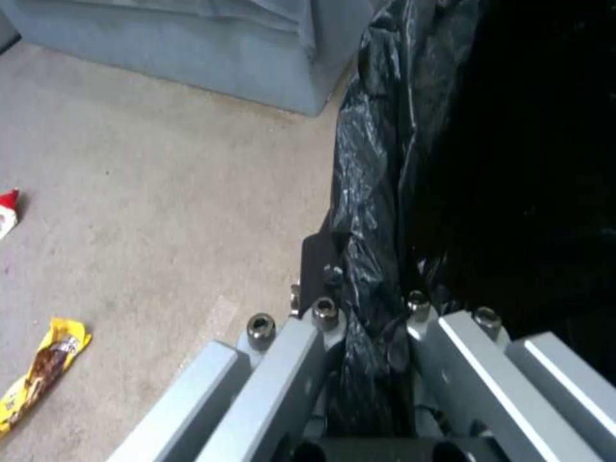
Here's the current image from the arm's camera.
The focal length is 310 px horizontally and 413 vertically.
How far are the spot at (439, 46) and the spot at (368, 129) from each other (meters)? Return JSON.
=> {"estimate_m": 0.035}
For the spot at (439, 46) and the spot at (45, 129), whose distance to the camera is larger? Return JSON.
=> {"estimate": "spot at (45, 129)"}
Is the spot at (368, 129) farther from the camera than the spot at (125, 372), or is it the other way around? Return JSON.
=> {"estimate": "spot at (125, 372)"}
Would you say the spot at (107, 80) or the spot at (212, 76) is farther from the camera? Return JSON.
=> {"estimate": "spot at (107, 80)"}
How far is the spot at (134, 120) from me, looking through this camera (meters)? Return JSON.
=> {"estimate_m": 0.871}
